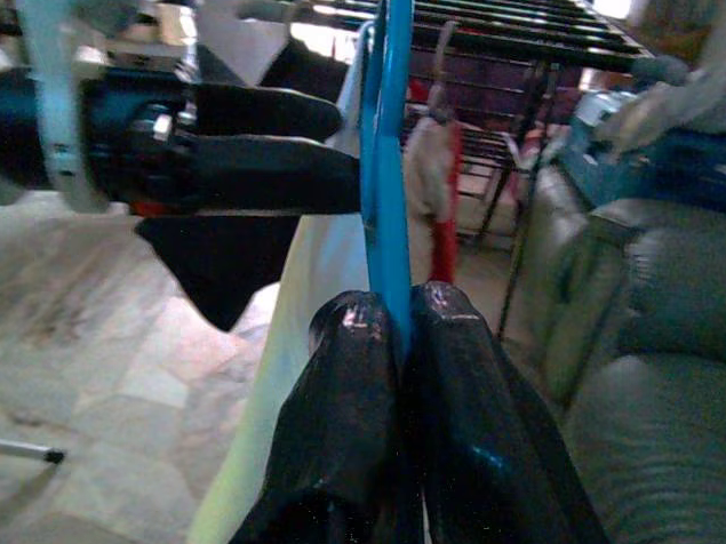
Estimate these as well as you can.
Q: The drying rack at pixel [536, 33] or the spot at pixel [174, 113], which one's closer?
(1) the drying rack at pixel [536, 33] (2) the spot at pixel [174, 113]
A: 2
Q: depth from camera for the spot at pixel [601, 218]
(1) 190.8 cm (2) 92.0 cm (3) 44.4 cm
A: 2
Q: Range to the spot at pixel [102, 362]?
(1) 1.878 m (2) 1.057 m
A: 2
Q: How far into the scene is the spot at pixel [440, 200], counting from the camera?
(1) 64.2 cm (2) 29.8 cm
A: 1
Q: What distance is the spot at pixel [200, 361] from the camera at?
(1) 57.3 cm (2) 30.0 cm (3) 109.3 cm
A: 3
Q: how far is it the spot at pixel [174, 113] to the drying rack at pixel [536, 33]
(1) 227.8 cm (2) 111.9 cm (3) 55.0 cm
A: 3
